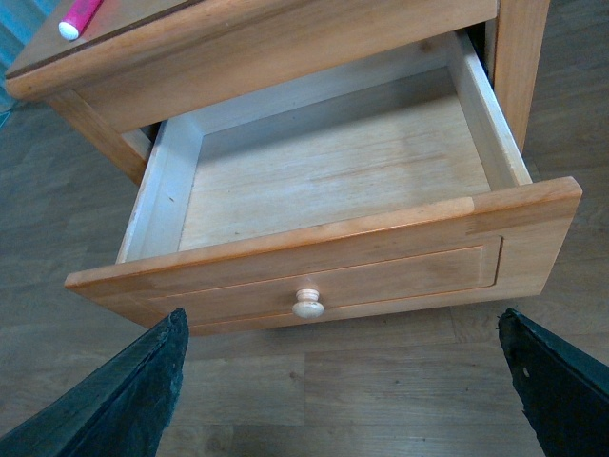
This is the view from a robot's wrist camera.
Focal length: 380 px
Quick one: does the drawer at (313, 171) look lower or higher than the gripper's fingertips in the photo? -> higher
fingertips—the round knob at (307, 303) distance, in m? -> 0.197
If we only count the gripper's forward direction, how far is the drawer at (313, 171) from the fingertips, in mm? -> 335
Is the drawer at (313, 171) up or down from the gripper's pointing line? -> down
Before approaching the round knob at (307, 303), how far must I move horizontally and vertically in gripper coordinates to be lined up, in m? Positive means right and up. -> (-0.006, -0.125)
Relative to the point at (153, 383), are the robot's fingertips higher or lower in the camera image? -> higher
